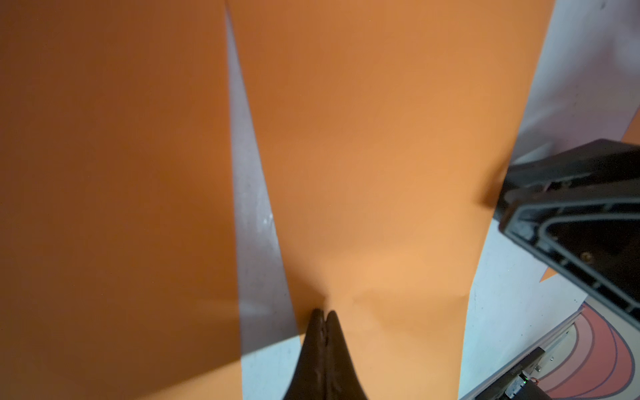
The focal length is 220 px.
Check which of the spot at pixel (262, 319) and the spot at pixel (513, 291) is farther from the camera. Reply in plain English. The spot at pixel (513, 291) sits farther back.
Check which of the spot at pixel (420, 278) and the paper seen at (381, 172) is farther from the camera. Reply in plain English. The spot at pixel (420, 278) sits farther back.
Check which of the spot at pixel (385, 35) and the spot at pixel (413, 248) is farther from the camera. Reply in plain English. The spot at pixel (413, 248) sits farther back.
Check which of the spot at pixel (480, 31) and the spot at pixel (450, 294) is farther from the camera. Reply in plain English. The spot at pixel (450, 294) sits farther back.
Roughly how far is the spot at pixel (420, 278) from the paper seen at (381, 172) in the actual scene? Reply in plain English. Roughly 6.7 cm.
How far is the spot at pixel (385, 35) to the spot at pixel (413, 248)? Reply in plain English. About 7.8 cm.
